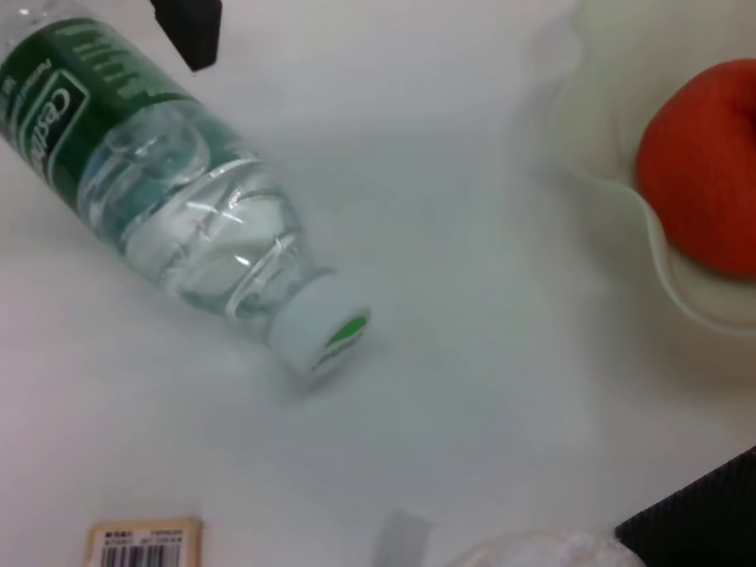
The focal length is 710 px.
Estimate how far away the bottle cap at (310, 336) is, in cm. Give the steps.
Actual size ≈ 3.1 cm
Endpoints: (286, 361), (354, 293)
Size in the image = √((354 - 286)² + (361 - 293)²) = 96 px
Depth = focal length · actual size / size in the image = 710 · 3.1 / 96 = 22.9 cm
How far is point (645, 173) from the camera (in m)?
0.285
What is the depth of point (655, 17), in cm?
30.1
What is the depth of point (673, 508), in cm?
20.3
